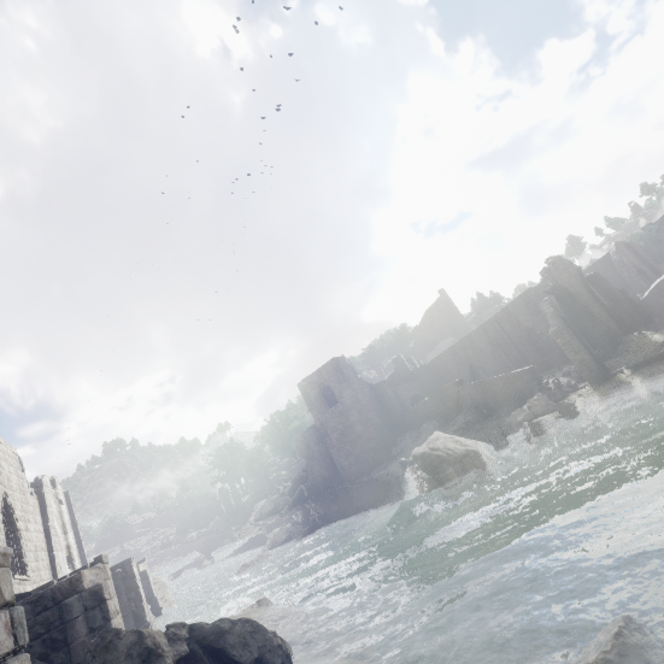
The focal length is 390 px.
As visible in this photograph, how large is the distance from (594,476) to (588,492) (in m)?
1.25

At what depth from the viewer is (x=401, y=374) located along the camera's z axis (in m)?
47.6

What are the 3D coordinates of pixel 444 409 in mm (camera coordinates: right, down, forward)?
(9758, 6839, 34497)

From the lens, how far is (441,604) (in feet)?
33.8

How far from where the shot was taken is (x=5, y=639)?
4334mm

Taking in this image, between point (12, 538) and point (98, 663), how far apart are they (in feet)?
38.9

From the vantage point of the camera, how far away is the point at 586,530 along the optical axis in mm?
11790

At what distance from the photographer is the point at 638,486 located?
43.0 ft

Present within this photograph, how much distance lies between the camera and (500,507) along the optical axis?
17.5 m

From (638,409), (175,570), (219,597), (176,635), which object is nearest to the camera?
(176,635)

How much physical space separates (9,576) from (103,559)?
316 inches

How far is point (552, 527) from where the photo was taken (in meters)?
13.2

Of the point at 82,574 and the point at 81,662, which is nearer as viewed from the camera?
the point at 81,662

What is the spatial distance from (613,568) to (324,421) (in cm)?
3291

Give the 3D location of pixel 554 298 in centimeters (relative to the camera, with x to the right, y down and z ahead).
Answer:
(1425, -212, 2549)

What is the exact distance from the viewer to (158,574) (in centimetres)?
4074

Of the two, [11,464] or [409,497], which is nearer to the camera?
[11,464]

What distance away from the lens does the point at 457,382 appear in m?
32.4

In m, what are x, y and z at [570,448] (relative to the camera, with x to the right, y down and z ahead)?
(10.94, 5.42, 18.41)

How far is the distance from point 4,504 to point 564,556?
1970 centimetres

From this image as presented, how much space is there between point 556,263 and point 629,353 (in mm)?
8097

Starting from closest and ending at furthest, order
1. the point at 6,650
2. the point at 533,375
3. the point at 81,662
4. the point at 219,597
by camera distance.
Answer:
1. the point at 6,650
2. the point at 81,662
3. the point at 219,597
4. the point at 533,375

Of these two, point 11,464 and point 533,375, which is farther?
point 533,375
